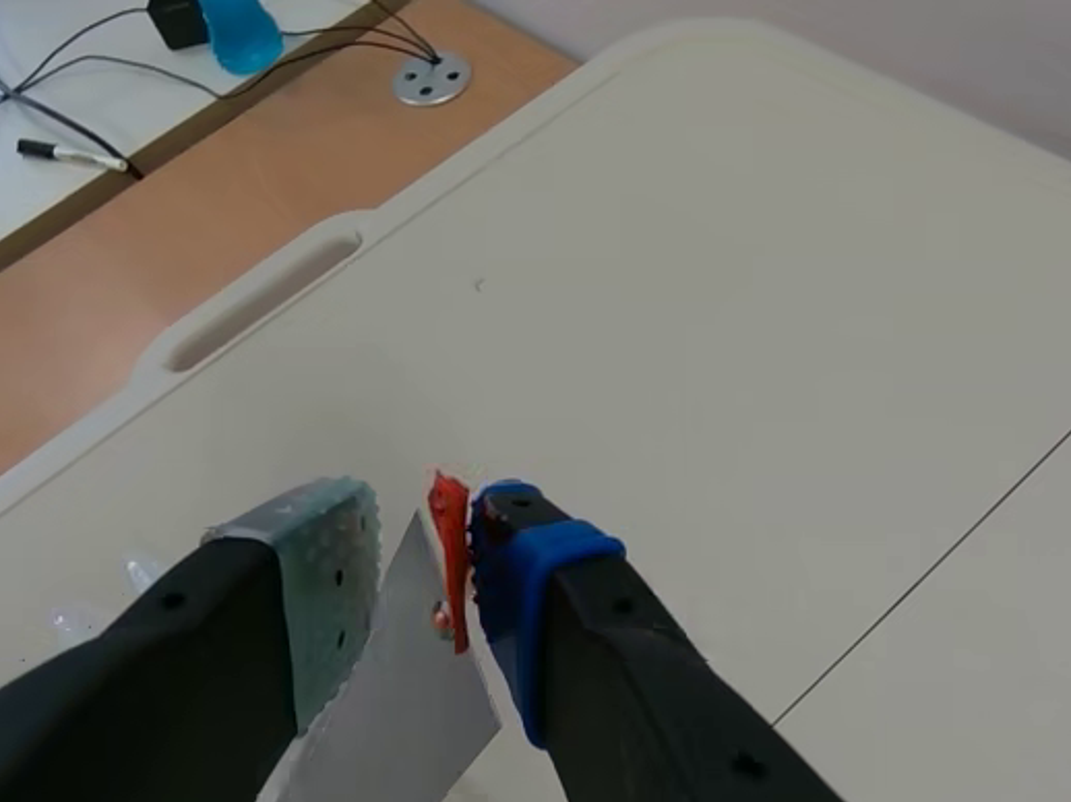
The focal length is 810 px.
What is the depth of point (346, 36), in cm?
81.7
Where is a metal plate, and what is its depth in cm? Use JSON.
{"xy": [420, 83], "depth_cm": 76.4}
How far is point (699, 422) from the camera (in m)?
0.29
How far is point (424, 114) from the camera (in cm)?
74.2
